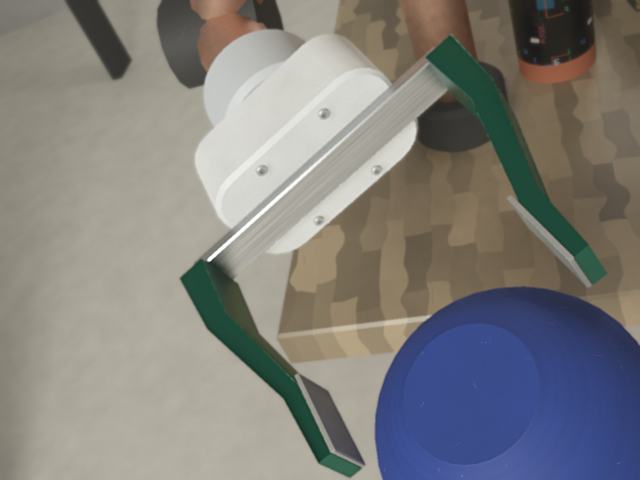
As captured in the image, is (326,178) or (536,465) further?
(326,178)

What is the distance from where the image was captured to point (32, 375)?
58.78 inches

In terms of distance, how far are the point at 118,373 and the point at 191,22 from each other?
1.141 m

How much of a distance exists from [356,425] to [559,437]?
3.279ft

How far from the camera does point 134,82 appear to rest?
2.337 meters

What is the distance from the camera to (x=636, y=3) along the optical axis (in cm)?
54.6

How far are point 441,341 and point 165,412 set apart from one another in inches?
46.02

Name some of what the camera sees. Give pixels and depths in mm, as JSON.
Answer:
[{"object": "bowl", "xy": [512, 393], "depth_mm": 194}]

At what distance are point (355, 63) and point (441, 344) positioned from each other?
12.7 centimetres

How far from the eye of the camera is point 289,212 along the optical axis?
30.6 centimetres

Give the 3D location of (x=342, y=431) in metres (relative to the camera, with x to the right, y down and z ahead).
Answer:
(0.008, 0.064, 0.241)

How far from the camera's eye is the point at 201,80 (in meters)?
0.410

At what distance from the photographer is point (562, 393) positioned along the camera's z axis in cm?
18.9

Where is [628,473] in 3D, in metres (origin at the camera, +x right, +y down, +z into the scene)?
(0.080, 0.060, 0.186)

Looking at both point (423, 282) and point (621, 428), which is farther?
point (423, 282)

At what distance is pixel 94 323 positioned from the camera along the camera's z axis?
154.6 centimetres

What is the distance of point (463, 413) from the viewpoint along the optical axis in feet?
0.654

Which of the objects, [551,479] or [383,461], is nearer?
[551,479]
